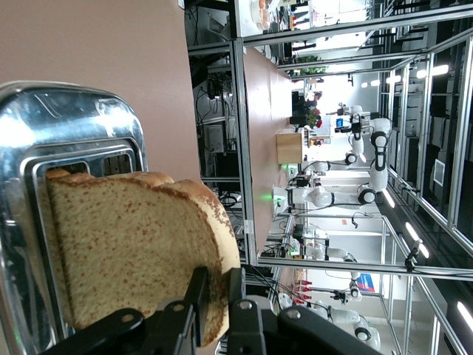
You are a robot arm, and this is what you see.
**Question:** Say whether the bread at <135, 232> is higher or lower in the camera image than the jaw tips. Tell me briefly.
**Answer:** The bread at <135, 232> is higher in the camera image.

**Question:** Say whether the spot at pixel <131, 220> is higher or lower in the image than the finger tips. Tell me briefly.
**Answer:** The spot at pixel <131, 220> is higher in the image.

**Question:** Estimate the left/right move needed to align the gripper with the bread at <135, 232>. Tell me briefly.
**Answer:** Maybe 4.8 cm to the left.

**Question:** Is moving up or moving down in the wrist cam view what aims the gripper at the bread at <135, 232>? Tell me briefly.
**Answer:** Needs to go up.

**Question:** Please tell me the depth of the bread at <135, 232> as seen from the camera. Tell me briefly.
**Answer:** Approximately 16.3 cm.

